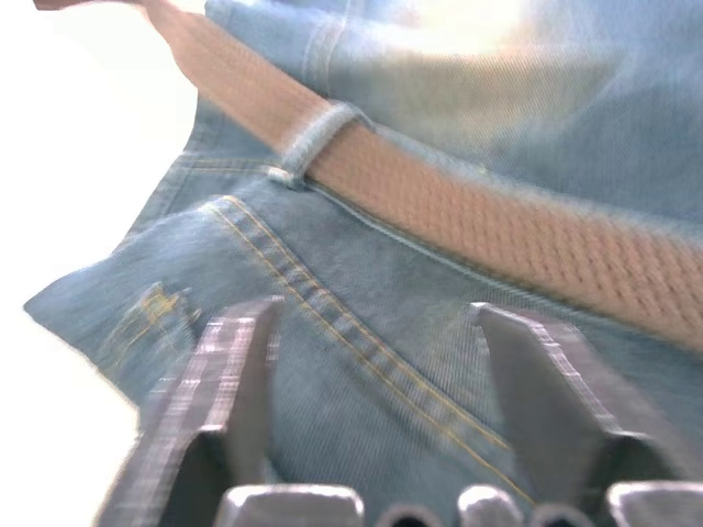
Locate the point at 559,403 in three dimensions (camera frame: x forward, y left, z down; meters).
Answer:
(0.067, -0.032, 0.022)

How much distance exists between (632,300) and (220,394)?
118 millimetres

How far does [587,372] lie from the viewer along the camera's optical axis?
0.066 metres

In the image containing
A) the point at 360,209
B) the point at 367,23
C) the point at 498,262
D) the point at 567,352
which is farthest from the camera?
the point at 367,23

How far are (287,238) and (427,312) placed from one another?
0.059 metres

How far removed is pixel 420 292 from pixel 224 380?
97 millimetres

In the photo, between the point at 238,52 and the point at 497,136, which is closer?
the point at 497,136

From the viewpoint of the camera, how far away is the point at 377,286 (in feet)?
0.500

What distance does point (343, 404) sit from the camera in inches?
5.30

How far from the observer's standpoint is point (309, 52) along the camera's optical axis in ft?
0.677

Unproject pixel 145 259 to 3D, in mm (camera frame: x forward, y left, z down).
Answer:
(150, 72, -1)

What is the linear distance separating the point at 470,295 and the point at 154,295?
0.101 meters

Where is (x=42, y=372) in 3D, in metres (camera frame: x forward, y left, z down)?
(0.167, 0.121, 0.043)

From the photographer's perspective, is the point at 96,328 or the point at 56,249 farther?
the point at 56,249

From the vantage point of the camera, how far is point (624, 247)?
13.3cm

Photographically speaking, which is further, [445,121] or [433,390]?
[445,121]

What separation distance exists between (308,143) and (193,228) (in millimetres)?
57

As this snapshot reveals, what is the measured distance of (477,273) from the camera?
13.7 centimetres

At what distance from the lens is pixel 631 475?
0.058 m

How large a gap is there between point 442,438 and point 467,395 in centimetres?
1.5

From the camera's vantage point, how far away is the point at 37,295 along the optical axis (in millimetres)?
174

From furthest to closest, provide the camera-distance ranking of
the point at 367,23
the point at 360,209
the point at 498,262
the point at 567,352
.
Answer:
the point at 367,23, the point at 360,209, the point at 498,262, the point at 567,352

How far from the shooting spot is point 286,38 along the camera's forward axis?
0.215 metres
